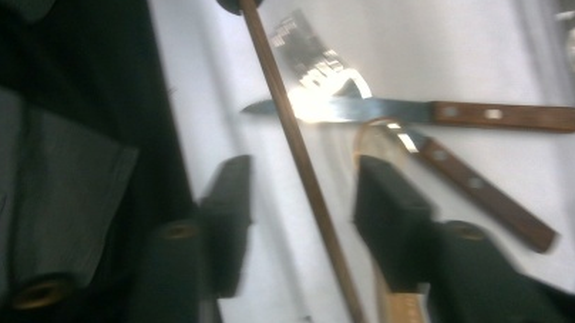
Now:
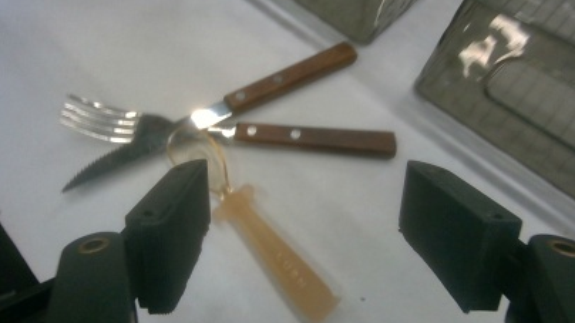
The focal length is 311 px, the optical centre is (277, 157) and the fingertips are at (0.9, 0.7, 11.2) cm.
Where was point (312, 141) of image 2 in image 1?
[484, 198]
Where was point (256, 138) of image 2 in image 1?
[437, 163]
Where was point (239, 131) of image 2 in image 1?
[427, 148]
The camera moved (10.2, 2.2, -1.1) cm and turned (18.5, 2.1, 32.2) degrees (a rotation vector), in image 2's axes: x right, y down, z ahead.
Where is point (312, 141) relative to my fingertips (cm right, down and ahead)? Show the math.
In image 1: (484, 198)
Lens distortion: small
Without the rotation = (484, 198) rotated by (-18.5, -2.1, -32.2) degrees = (492, 179)
Parallax in x = 492 - 312 = 180 px
Pixels from centre = 492 - 277 = 215 px
Depth = (focal length * move right - pixels from centre * move ahead) / parallax = (311 * 10.2 - 215 * (-1.1)) / 180 = (3172.2 - (-236.5)) / 180 = 3408.7 / 180 = 18.9 cm
Right of the camera = (x - centre x) * depth / focal length = (312 - 277) * 18.9 / 311 = 2.1 cm
Down from the camera = (y - centre y) * depth / focal length = (141 - 157) * 18.9 / 311 = -1.0 cm
From the fingertips = (right, down, depth) - fingertips = (2.1, -1.0, 18.9) - (0.9, 0.7, 11.2) = (1.2, -1.7, 7.7) cm
Between the fingers? no
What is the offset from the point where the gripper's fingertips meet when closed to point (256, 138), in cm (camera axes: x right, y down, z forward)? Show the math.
In image 1: (437, 163)
Lens distortion: small
Without the rotation = (437, 163) rotated by (-18.5, -2.1, -32.2) degrees = (431, 175)
Parallax in x = 431 - 256 = 175 px
Pixels from centre = 431 - 277 = 154 px
Depth = (focal length * move right - pixels from centre * move ahead) / parallax = (311 * 10.2 - 154 * (-1.1)) / 175 = (3172.2 - (-169.4)) / 175 = 3341.6 / 175 = 19.1 cm
Right of the camera = (x - centre x) * depth / focal length = (256 - 277) * 19.1 / 311 = -1.3 cm
Down from the camera = (y - centre y) * depth / focal length = (138 - 157) * 19.1 / 311 = -1.2 cm
From the fingertips = (right, down, depth) - fingertips = (-1.3, -1.2, 19.1) - (0.9, 0.7, 11.2) = (-2.2, -1.9, 7.9) cm
Between the fingers? no
